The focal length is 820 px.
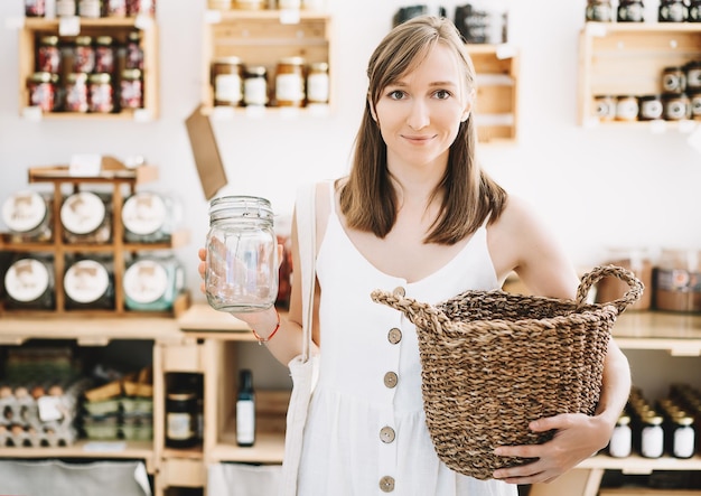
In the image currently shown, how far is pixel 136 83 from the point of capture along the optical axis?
2814mm

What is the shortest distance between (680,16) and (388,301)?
2.18 metres

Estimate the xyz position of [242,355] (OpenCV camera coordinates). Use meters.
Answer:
(-0.40, 0.40, 3.06)

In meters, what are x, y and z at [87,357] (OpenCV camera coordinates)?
(-0.98, 0.41, 3.05)

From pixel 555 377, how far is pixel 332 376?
43cm

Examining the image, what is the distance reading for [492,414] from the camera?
1095 mm

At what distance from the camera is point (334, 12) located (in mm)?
2855

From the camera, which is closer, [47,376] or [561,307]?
[561,307]

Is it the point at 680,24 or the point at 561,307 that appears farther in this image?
the point at 680,24

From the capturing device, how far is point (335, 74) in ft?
9.14

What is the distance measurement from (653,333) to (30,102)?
221 centimetres

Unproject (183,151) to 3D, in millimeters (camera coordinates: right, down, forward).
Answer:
(-618, -356, 3016)

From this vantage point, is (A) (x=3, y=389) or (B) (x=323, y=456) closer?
(B) (x=323, y=456)

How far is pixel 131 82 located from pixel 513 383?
2.13m

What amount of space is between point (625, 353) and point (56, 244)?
2.02 meters

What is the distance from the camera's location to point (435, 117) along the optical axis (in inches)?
48.8

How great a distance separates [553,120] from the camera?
2.97 m

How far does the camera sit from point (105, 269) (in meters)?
2.81

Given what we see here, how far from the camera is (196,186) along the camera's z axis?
3.03 metres

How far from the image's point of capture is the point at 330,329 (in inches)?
54.3

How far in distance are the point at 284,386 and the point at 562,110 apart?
4.74 ft
